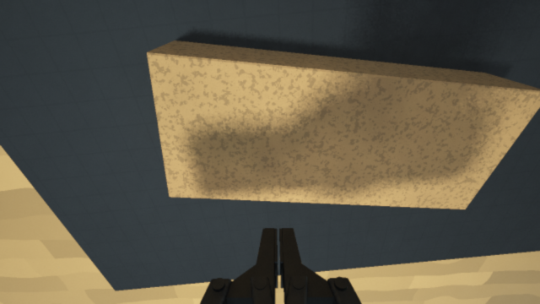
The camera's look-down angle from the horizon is 58 degrees.
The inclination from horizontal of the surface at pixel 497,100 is 0 degrees.
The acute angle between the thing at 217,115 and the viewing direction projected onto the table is 80 degrees.
